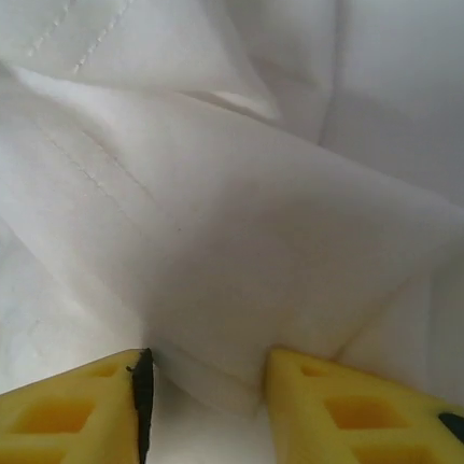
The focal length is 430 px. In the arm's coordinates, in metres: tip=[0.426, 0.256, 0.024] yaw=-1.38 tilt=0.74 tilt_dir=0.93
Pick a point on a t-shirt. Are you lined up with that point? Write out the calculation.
T-shirt: at (294, 239)
Spot straight below the gripper: (219, 365)
Error right in the picture ≈ 0.018 m
Error up in the picture ≈ 0.028 m
Picture right, in the arm's axes = (cos(yaw), sin(yaw)) = (cos(-1.38), sin(-1.38)) = (0.190, -0.982)
Picture up, in the arm's axes = (-sin(yaw), cos(yaw)) = (0.982, 0.190)
Move = error right × picture right + error up × picture up = 0.018 × (0.190, -0.982) + 0.028 × (0.982, 0.190) = (0.031, -0.012) m
Target = tip + move = (0.426, 0.256) + (0.031, -0.012) = (0.457, 0.244) m
Length of the move = √(0.031² + (-0.012)²) = 0.033 m
Lined up (within 0.02 m)? 0.033 ≥ 0.02, so no
